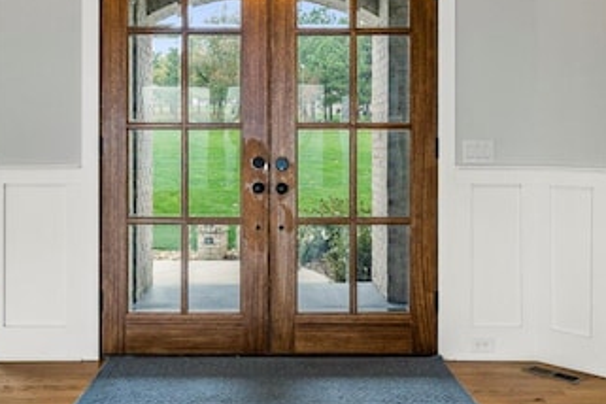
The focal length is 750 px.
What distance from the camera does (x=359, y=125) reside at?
4159 mm

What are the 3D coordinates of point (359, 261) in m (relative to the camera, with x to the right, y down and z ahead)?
(0.31, 0.33, 4.23)

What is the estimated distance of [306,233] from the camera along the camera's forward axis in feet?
13.8

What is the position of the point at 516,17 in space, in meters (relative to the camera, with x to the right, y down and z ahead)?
(1.18, -1.02, 4.10)

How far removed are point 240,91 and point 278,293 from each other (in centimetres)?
114

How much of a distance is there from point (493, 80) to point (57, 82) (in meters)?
2.42

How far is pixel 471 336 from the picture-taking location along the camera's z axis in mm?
4243

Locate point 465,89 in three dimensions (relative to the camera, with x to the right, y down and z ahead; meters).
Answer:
(0.90, -0.63, 4.13)

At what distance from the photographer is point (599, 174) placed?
13.0ft

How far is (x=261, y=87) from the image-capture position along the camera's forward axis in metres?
4.09

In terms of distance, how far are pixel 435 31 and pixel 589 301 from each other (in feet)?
5.43

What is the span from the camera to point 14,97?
4.05 meters

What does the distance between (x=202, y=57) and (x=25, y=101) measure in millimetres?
1014

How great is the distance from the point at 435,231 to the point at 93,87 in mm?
2054

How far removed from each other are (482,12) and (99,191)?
2343mm

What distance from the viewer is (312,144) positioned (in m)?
4.16

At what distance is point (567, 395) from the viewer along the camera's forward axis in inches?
147

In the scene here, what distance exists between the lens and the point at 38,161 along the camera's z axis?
4.09 metres
